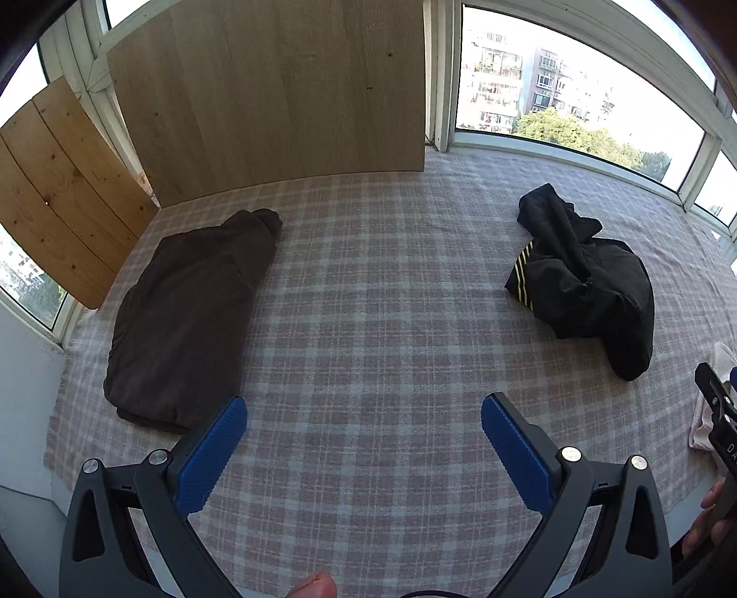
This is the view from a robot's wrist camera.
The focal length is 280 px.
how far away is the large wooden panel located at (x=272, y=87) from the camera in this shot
About 12 inches from the camera.

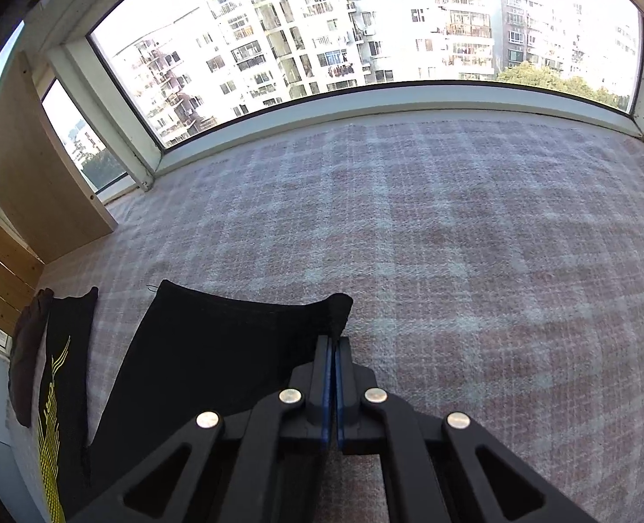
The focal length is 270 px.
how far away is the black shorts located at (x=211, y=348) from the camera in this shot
About 9 inches from the camera.

